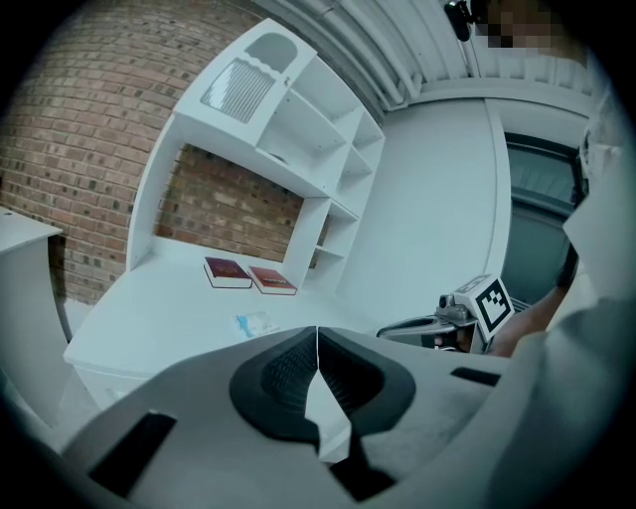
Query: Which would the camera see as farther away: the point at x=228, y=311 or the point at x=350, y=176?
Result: The point at x=350, y=176.
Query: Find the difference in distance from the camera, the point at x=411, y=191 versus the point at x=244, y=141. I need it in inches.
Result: 23.8 in.
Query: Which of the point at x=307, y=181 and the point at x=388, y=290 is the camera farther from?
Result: The point at x=388, y=290.
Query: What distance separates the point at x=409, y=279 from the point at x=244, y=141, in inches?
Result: 45.2 in.
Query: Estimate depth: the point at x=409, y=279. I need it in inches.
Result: 36.2 in.
